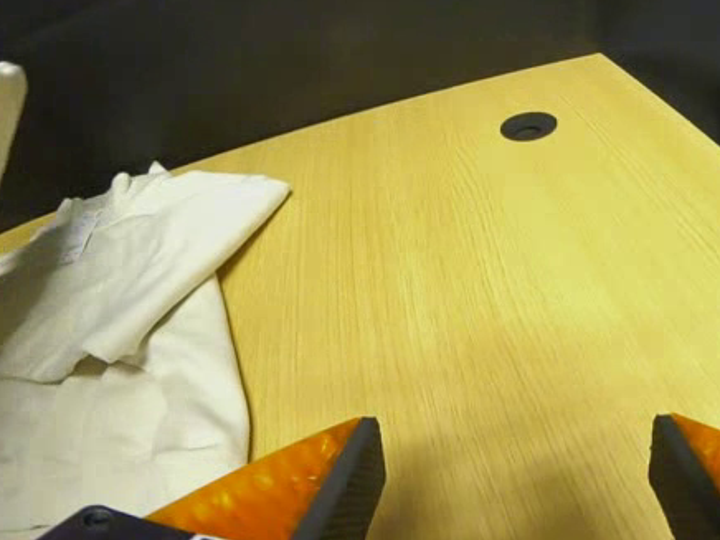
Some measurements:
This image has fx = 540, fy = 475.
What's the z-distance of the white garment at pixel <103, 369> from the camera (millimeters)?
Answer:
381
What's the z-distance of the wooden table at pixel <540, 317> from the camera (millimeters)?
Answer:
309
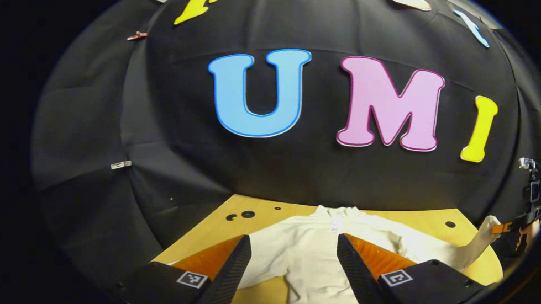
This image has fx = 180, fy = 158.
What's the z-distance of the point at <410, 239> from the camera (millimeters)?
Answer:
360
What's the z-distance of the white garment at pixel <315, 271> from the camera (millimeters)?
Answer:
340
